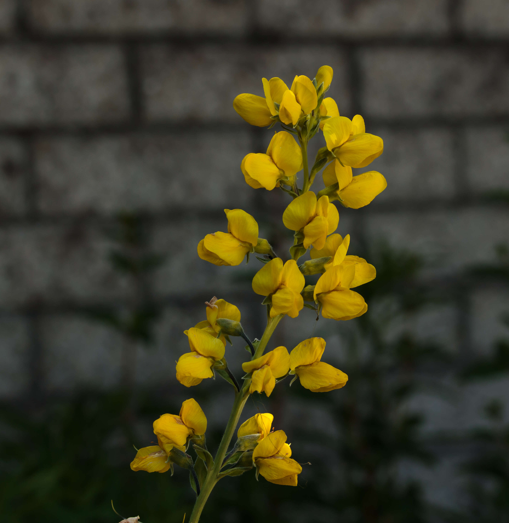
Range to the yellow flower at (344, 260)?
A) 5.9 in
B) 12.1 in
B)
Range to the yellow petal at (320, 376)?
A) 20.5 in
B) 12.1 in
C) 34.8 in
B)
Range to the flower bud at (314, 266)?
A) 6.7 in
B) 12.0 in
B)
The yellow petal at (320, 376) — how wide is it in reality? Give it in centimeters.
1.3 cm
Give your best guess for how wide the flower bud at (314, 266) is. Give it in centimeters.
0.6 cm
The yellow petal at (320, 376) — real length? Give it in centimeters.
2.2 cm
